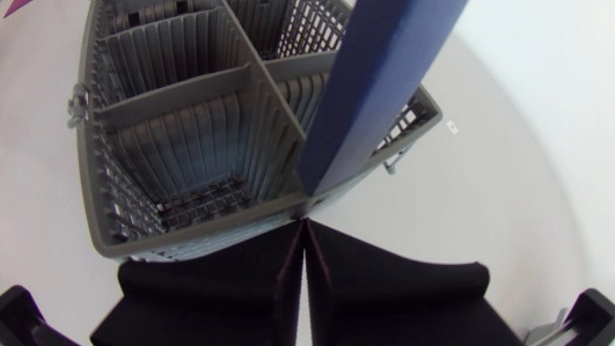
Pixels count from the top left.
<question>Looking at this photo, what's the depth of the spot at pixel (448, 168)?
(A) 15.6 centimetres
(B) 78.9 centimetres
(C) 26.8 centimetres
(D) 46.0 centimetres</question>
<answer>C</answer>
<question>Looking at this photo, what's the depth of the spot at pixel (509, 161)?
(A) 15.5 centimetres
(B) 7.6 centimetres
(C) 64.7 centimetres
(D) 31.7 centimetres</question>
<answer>D</answer>
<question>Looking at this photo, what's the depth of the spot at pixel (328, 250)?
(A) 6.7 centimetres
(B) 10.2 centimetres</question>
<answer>A</answer>
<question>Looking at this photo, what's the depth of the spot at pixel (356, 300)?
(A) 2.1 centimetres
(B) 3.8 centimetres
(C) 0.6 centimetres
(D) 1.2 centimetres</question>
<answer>B</answer>
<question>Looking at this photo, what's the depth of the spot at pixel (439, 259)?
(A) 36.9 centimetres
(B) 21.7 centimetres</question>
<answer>B</answer>
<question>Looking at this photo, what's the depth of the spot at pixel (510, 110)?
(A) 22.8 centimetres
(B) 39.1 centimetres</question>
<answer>B</answer>
